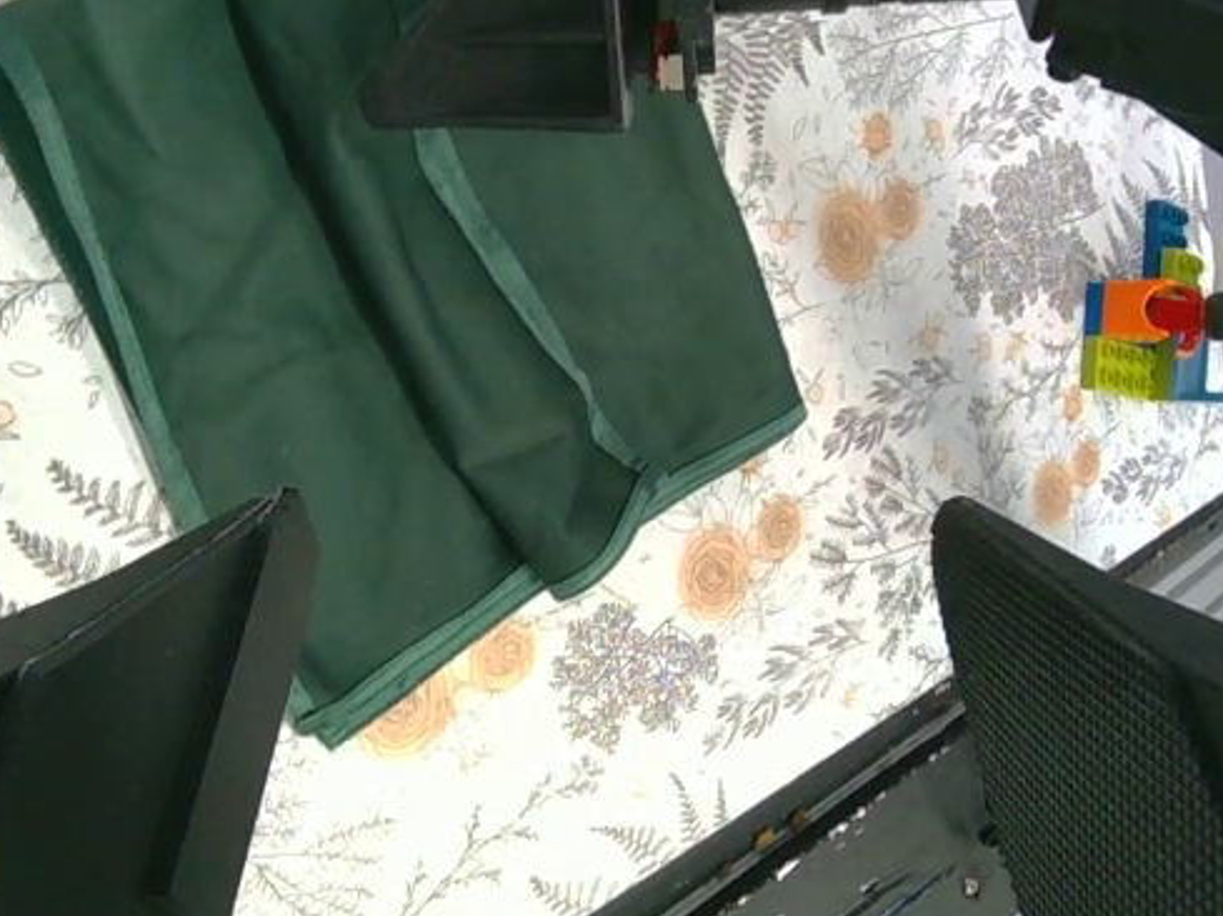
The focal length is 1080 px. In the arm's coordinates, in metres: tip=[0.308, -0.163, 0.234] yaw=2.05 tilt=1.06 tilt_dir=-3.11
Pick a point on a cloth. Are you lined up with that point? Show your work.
Cloth: at (436, 329)
Where the gripper would land, going straight down: (173, 454)
Offset right in the image ≈ 0.084 m
Offset up in the image ≈ 0.042 m
Image right, in the arm's axes = (cos(yaw), sin(yaw)) = (cos(2.05), sin(2.05)) = (-0.461, 0.887)
Image up, in the arm's axes = (-sin(yaw), cos(yaw)) = (-0.887, -0.461)
Move = offset right × image right + offset up × image up = 0.084 × (-0.461, 0.887) + 0.042 × (-0.887, -0.461) = (-0.076, 0.055) m
Target = tip + move = (0.308, -0.163) + (-0.076, 0.055) = (0.232, -0.108) m
Length of the move = √((-0.076)² + 0.055²) = 0.094 m
Lined up (within 0.02 m)? 0.094 ≥ 0.02, so no
